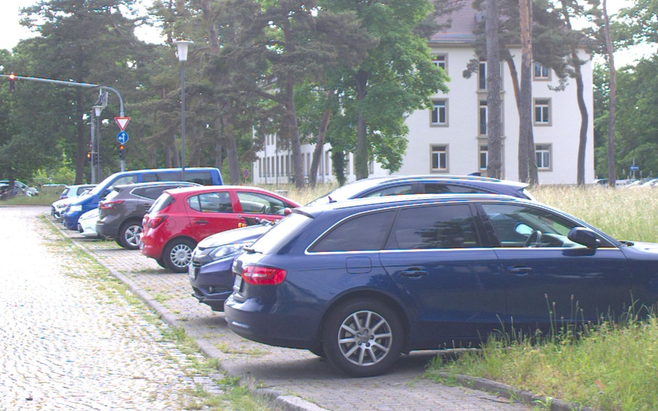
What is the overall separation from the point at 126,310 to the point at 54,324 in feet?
8.98

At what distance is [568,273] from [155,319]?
7.28m

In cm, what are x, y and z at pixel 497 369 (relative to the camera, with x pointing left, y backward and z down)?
(-124, -1166, 119)

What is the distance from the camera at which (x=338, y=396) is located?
11845 millimetres

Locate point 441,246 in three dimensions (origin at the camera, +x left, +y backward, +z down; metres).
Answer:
(-0.91, -12.97, 0.33)

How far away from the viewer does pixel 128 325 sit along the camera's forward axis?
58.9 feet

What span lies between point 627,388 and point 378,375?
2.99 metres

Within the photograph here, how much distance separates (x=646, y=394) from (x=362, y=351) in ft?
11.0

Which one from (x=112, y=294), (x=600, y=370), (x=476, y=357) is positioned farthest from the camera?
(x=112, y=294)

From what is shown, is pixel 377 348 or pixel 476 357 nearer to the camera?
pixel 476 357

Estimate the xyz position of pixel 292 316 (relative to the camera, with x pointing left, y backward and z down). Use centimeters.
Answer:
(30, -1266, 88)

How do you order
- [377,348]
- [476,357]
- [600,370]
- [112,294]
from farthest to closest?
[112,294], [377,348], [476,357], [600,370]

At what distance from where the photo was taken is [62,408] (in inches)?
446

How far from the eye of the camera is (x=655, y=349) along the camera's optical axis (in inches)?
434

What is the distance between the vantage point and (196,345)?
53.0 ft

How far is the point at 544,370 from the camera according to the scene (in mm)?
11277

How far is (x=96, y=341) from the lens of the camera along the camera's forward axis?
16000mm

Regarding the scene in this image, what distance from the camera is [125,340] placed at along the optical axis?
1618 centimetres

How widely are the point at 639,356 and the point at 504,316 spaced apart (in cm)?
209

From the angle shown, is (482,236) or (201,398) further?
(482,236)

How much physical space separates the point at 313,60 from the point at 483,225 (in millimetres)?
57450

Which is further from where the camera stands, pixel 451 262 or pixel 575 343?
pixel 451 262

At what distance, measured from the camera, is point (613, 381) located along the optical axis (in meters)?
10.5
